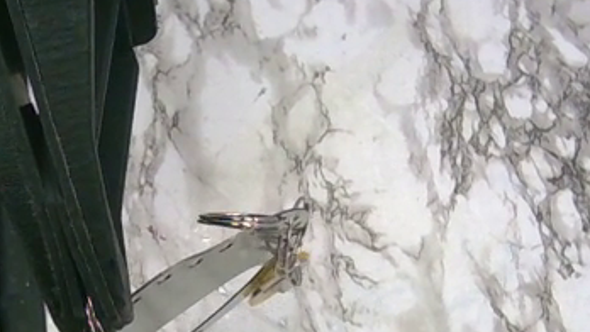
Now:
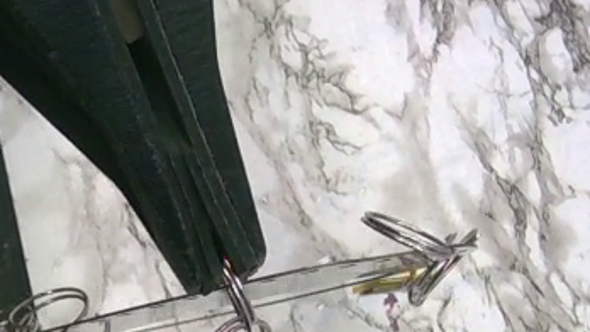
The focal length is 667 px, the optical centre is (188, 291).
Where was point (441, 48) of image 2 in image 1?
[459, 197]
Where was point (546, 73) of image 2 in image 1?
[557, 230]
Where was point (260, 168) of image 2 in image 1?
[280, 292]
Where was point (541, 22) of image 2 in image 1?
[553, 183]
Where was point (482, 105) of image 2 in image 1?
[495, 254]
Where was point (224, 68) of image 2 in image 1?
[252, 197]
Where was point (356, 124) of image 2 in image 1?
[375, 260]
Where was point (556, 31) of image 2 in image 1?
[567, 192]
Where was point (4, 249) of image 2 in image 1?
out of view
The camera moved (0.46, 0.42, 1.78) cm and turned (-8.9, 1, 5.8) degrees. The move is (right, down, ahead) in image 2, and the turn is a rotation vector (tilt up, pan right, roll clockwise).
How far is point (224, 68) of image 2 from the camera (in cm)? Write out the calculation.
Same point in image 1: (252, 197)
Lens distortion: small
Corrected for the turn = (252, 197) rotated by (8.9, -1, -5.8) degrees = (227, 83)
Parallax in y = 83 - 68 = 15 px
Pixels from centre = 83 - 291 = -208 px
Depth = (focal length * move down - pixels from centre * move ahead) / parallax = (667 * 0.42 - (-208) * 1.78) / 15 = (280.14 - (-370.24)) / 15 = 650.38 / 15 = 43.4 cm
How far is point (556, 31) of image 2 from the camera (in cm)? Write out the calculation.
Same point in image 1: (567, 192)
Lens distortion: too large to triangulate
Depth by eye: about 44.1 cm
